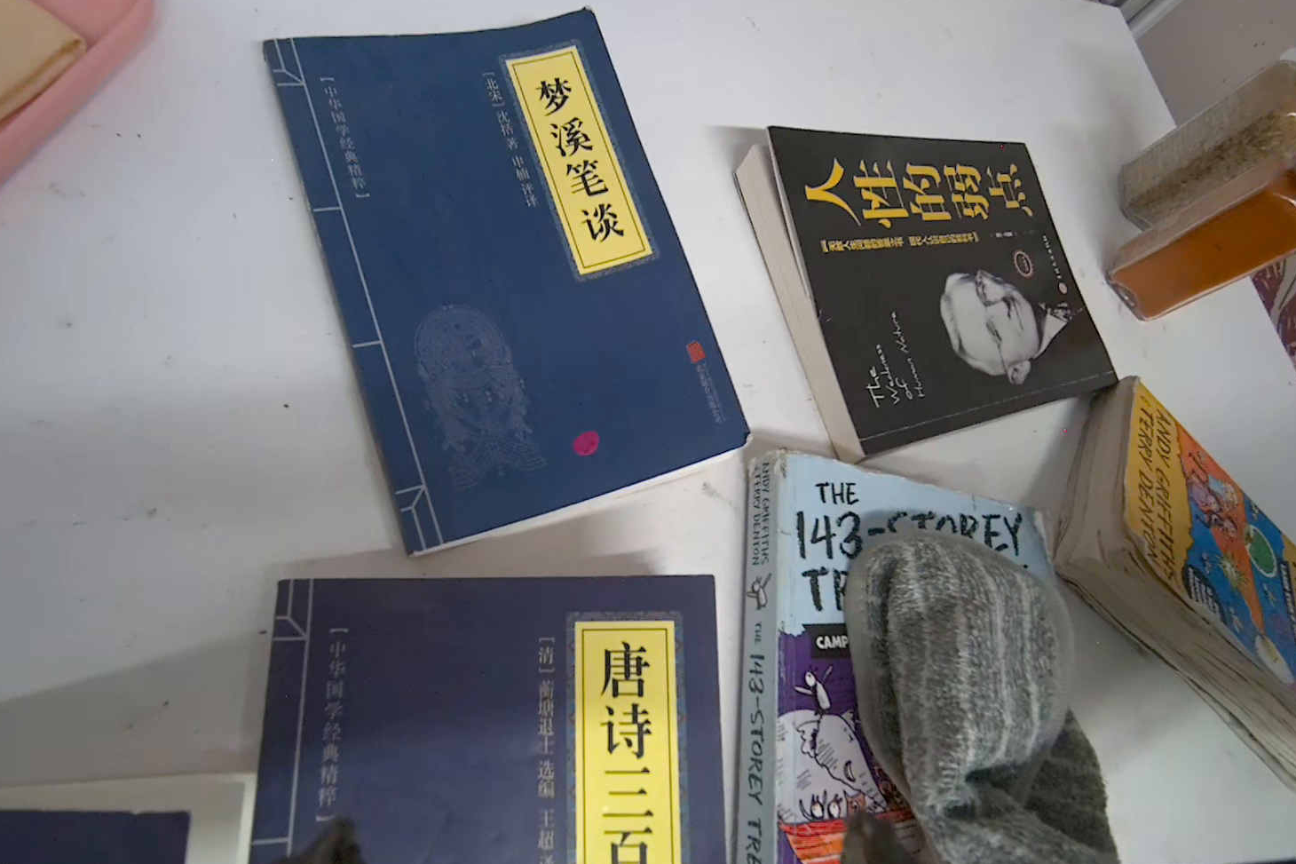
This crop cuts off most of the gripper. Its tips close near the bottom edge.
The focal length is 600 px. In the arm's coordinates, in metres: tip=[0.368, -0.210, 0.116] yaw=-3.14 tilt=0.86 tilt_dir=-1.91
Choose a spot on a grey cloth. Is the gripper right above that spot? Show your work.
Grey cloth: at (963, 684)
Where the gripper would land: (490, 787)
Offset right in the image ≈ 0.151 m
Offset up in the image ≈ 0.027 m
Image right, in the arm's axes = (cos(yaw), sin(yaw)) = (cos(-3.14), sin(-3.14)) = (-1.000, -0.002)
Image up, in the arm's axes = (-sin(yaw), cos(yaw)) = (0.002, -1.000)
Move = offset right × image right + offset up × image up = 0.151 × (-1.000, -0.002) + 0.027 × (0.002, -1.000) = (-0.151, -0.027) m
New position = tip + move = (0.368, -0.210) + (-0.151, -0.027) = (0.217, -0.237) m
Distance to move = √((-0.151)² + (-0.027)²) = 0.153 m
Lined up (within 0.02 m)? 0.153 ≥ 0.02, so no
